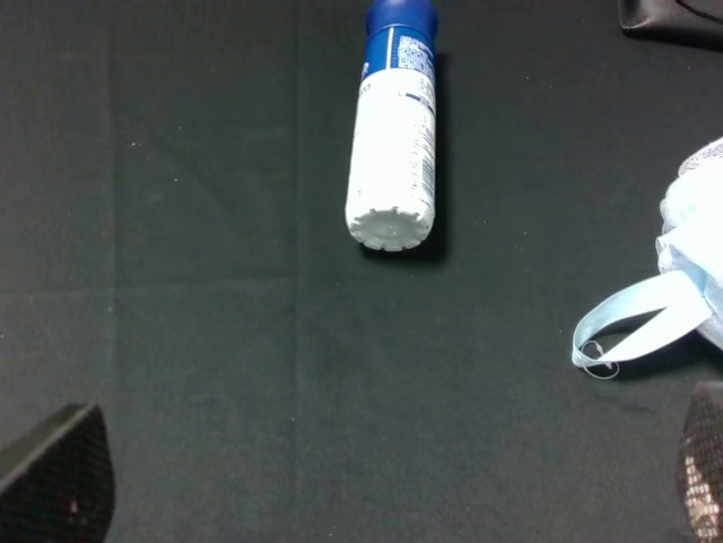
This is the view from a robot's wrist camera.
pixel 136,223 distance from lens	16.3 inches
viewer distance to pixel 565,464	13.5 inches
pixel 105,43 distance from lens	19.4 inches
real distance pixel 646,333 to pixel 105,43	15.9 inches
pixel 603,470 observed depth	13.5 inches
